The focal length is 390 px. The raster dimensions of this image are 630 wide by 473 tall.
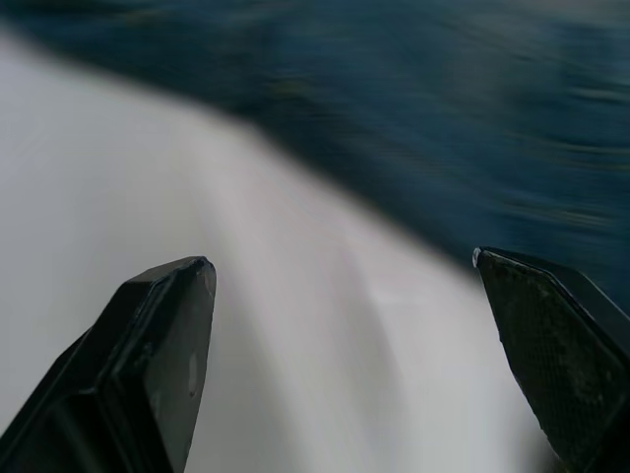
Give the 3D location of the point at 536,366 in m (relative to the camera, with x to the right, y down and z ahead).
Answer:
(0.043, 0.026, 0.074)

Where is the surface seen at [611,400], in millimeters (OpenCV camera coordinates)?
(44, 25, 56)

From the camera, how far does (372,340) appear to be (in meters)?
0.180

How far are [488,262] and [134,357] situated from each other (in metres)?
0.080

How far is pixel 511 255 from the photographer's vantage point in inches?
3.40

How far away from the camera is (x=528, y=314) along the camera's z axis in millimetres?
76

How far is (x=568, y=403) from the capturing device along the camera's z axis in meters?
0.065

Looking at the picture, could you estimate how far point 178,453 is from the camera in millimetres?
67

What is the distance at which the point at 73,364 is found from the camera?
0.058m

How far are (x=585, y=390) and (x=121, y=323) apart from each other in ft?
0.247

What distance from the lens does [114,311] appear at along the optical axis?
0.064m

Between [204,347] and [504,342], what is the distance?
6.8 cm

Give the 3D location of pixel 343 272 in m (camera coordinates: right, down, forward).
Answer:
(0.014, 0.020, 0.192)

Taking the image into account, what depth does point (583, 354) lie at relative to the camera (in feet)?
0.199

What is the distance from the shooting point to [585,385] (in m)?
0.061

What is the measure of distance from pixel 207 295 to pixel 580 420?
0.256 feet

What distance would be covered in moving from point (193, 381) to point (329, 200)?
139 millimetres
